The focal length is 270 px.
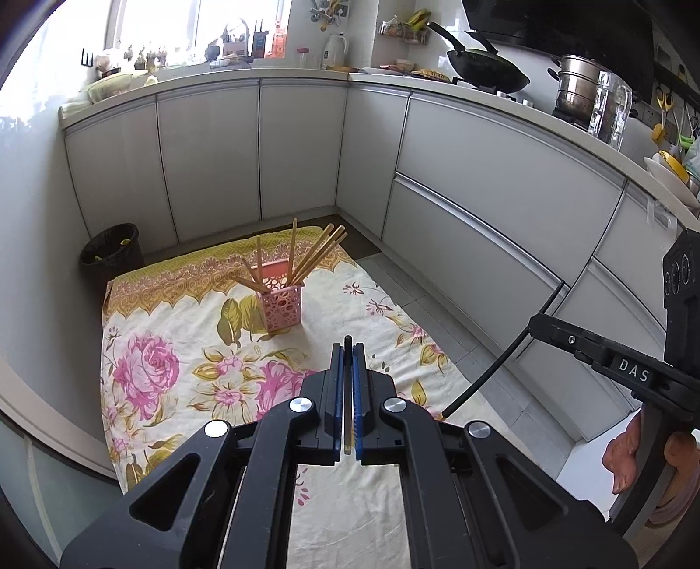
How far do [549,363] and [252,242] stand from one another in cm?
91.8

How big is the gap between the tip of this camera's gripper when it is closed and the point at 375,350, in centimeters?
35.6

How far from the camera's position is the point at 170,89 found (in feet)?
1.922

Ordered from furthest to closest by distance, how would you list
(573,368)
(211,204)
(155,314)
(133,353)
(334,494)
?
(211,204), (573,368), (155,314), (133,353), (334,494)

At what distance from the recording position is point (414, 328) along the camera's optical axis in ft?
1.712

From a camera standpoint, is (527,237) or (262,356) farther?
(527,237)

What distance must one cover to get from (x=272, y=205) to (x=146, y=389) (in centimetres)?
101.7

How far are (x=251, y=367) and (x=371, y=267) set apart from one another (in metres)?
0.827

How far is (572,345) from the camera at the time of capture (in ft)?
0.424

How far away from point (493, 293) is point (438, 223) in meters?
0.301

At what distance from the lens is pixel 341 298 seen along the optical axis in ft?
1.848

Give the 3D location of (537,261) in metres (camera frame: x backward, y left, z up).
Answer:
(-0.601, -0.508, 0.067)

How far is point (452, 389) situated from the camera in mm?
420

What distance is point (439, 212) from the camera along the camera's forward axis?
85.4 cm

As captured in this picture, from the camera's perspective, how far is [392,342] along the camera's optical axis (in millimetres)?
490

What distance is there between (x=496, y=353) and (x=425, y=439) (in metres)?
0.951

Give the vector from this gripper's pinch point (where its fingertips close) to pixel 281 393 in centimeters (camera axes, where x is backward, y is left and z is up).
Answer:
(-26.1, 10.8, -13.4)

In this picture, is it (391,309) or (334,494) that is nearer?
(334,494)

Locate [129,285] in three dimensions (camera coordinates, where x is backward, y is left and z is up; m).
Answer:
(-0.486, 0.528, 0.003)

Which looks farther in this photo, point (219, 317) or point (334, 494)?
point (219, 317)

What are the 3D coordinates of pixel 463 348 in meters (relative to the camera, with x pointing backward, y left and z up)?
(-0.890, -0.404, -0.223)

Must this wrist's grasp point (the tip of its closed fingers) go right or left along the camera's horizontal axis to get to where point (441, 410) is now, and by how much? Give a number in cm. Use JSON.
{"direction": "right", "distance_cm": 14.9}

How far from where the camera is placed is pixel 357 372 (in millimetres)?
97

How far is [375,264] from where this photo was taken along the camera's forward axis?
119.5cm

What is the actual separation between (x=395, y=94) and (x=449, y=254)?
624mm

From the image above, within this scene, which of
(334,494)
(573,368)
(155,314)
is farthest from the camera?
(573,368)

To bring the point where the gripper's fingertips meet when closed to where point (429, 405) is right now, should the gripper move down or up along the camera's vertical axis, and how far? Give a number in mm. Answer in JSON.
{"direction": "down", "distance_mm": 159}
